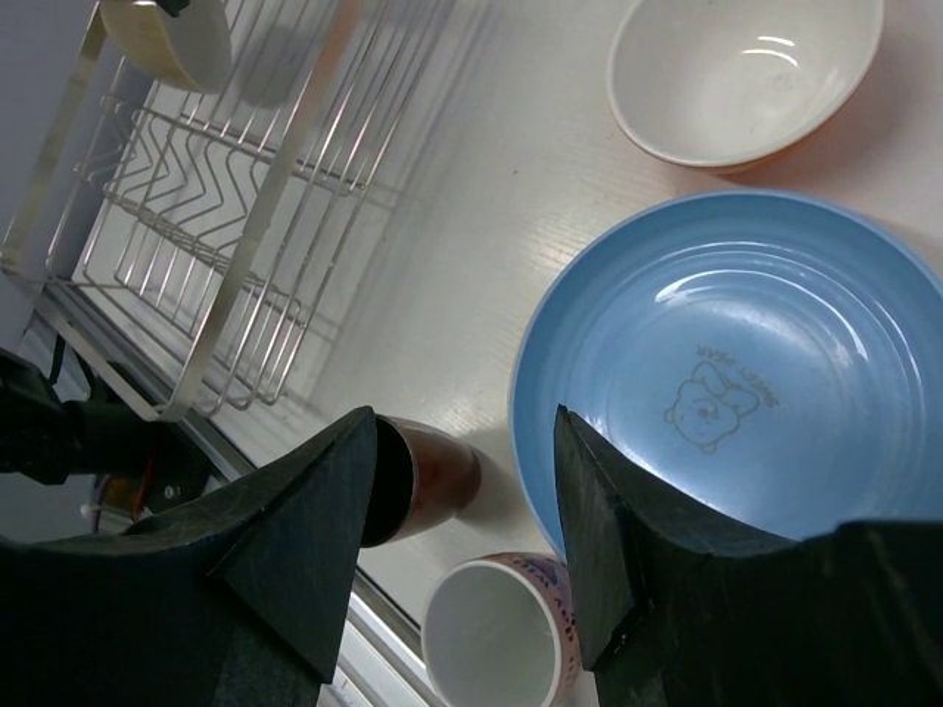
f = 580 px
the dark brown mug at (428, 477) left or right of hand: left
the bowl at (718, 81) left or right of hand: right
fingertip plane to the bowl at (718, 81): 240 mm
jaw tips to the dark brown mug at (428, 477) forward along the gripper's pointing direction: 54 mm
